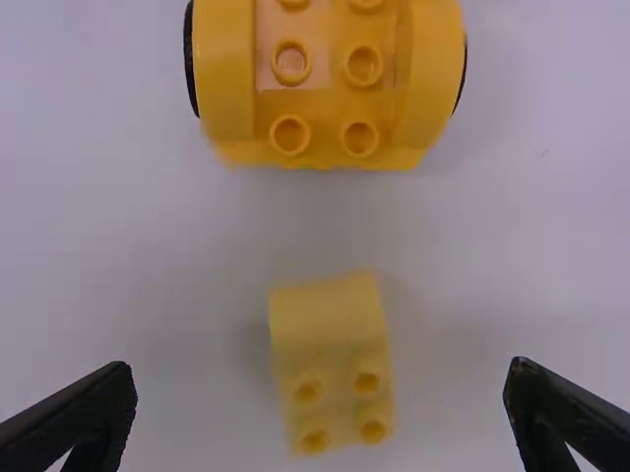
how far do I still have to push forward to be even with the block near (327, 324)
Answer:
0.013 m
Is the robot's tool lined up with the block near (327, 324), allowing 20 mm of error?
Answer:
yes
